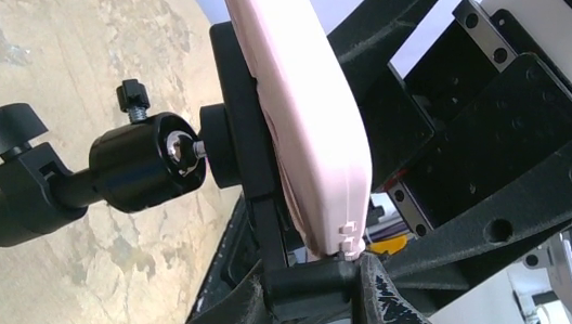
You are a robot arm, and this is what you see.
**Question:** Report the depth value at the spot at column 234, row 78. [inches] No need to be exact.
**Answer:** Around 5 in.

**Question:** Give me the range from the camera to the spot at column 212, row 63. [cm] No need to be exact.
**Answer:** Around 66 cm.

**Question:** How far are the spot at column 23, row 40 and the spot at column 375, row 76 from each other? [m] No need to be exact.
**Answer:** Around 0.30 m.

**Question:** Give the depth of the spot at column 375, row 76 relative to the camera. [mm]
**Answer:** Around 212 mm.

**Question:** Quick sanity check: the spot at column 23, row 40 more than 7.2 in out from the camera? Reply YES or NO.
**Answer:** YES.

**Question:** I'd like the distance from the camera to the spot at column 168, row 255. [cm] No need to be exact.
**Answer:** Around 43 cm.

